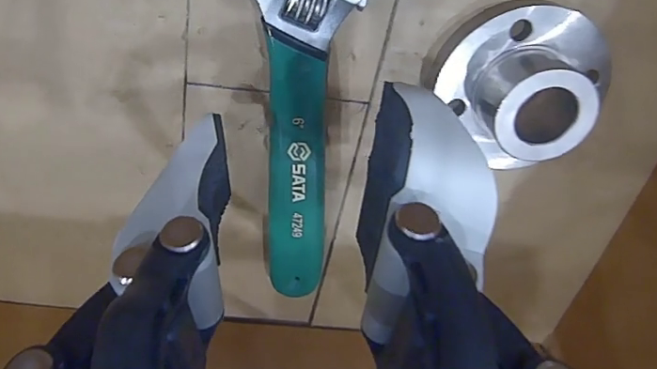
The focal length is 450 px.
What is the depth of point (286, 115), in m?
0.14
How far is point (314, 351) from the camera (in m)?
0.19
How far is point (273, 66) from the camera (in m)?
0.14
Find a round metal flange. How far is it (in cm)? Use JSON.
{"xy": [524, 78], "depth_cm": 12.1}
